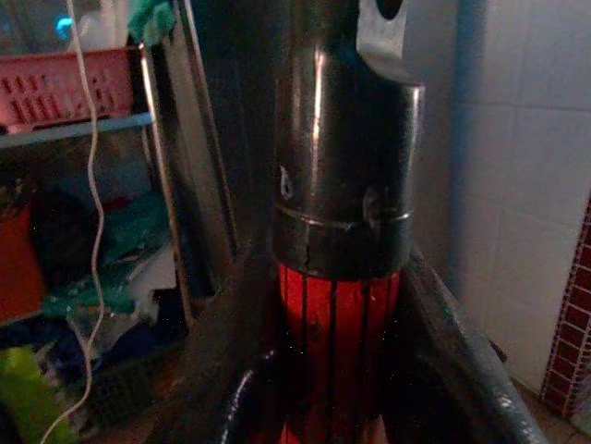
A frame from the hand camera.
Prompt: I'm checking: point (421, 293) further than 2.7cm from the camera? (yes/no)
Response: Yes.

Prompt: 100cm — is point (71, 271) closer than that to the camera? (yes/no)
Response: Yes.

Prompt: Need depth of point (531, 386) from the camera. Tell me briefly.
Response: From where the picture was taken, point (531, 386) is about 98.5cm away.

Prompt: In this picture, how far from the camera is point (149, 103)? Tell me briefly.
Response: In camera coordinates, point (149, 103) has a depth of 80.1cm.

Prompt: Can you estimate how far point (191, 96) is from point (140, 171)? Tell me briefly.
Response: A straight line from point (140, 171) to point (191, 96) would be 55.0cm long.

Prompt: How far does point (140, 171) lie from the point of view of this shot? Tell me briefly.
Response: Point (140, 171) has a depth from the camera of 114.7cm.

